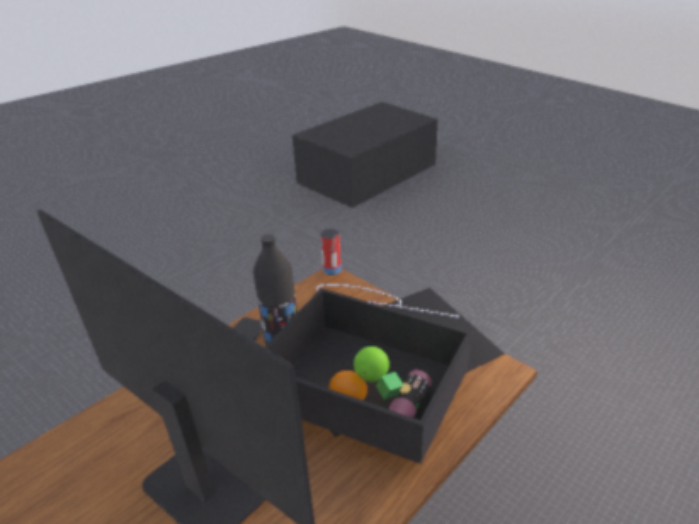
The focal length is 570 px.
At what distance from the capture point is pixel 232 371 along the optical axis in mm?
784

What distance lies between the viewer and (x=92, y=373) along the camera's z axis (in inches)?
90.16

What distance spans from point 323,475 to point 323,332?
42.7cm

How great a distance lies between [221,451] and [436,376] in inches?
21.76

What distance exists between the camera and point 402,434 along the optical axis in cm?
110.5

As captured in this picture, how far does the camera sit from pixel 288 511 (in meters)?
0.892

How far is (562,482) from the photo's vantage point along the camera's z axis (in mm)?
1756

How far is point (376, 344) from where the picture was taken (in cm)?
142.9

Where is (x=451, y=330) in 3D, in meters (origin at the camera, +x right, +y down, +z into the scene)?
(0.238, 0.163, 1.293)

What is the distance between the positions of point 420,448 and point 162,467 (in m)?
0.513

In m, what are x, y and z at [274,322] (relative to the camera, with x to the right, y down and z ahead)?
(-0.171, 0.146, 1.357)

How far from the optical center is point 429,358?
137.3cm

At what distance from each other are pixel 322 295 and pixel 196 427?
1.712 feet

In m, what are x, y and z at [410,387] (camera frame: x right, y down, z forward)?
(0.136, 0.277, 1.228)

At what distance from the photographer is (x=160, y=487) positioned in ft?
3.661

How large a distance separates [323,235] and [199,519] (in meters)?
0.815

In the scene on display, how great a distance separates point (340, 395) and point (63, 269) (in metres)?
0.547

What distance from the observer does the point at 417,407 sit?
1.209m
